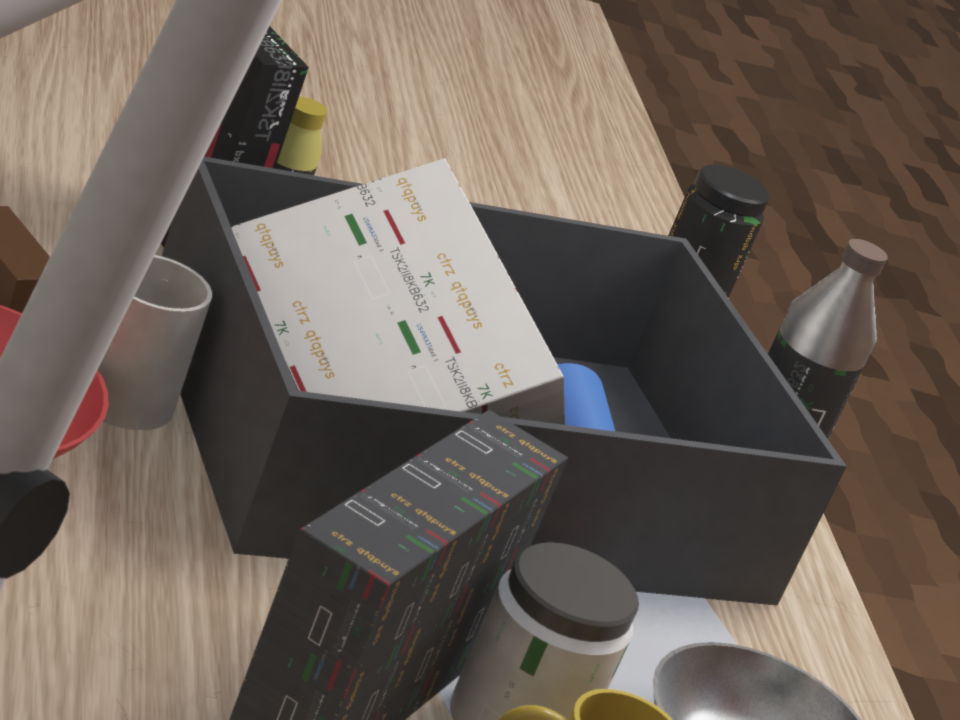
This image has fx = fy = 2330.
How much more distant than the jar at <547, 634> is the spot at <651, 382> in meters? Leave out the unit. -> 0.49
The mug at <154, 346> and the spot at <651, 382>: distance in meters? Leave out the unit. -> 0.46
Work out how far the mug at <154, 346> is from the camera's viewpoint. (Unit: meters) Leave out the unit. -> 1.50
How much deeper does the spot at <934, 682> sit in the image than the box at <400, 300> in meters? Leave out the unit. -> 1.45
Which object lies further away from the lens, the spot at <664, 216> or the spot at <452, 175>? -> spot at <664, 216>
Would you say the spot at <487, 320> or the spot at <706, 245> is farther from the camera? -> spot at <706, 245>
need distance the box at <400, 300> to the jar at <547, 634>
(Unit: meters) Leave out the unit. -> 0.31
